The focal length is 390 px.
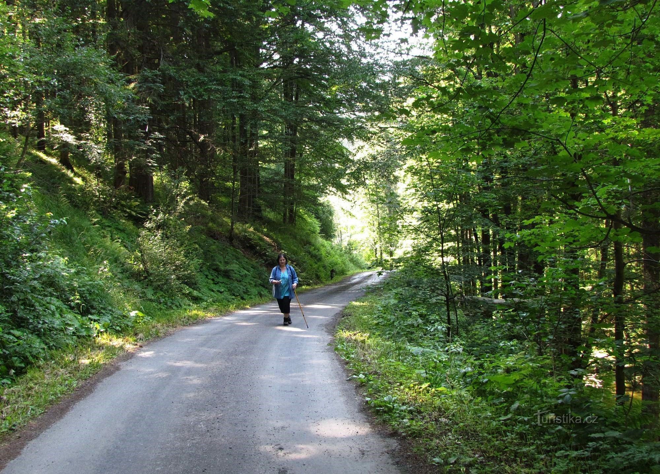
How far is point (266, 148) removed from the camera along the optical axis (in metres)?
18.3

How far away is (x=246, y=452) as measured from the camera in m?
3.64

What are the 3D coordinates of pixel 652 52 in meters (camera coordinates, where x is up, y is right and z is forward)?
(1.97, 3.45, 4.12)

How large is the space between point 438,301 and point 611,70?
18.9 feet

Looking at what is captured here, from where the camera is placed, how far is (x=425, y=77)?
13883 millimetres

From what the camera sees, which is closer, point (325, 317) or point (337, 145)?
point (325, 317)

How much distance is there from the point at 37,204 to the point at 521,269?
1313cm

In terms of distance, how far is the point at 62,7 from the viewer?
1187 centimetres

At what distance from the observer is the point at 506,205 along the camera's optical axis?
32.9 ft

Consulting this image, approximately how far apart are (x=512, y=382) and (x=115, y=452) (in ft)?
13.4

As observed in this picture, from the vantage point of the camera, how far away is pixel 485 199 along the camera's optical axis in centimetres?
782

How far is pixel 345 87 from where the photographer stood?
1716cm

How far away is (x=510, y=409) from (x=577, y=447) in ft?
2.27

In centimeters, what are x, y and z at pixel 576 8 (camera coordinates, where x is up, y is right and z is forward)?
(205, 221, 345)

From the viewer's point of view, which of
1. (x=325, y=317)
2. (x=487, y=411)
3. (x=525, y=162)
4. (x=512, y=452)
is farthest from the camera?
(x=325, y=317)

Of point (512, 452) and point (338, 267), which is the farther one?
point (338, 267)

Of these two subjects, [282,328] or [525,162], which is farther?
[282,328]

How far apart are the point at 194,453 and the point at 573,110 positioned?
5854 mm

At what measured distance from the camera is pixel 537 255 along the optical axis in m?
7.41

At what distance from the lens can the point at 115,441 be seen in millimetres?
3869

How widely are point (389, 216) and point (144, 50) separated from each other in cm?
1251

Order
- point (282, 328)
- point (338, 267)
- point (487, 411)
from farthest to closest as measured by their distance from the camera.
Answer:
point (338, 267) > point (282, 328) > point (487, 411)

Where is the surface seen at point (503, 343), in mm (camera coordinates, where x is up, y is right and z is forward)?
(-1725, 2814, 6266)
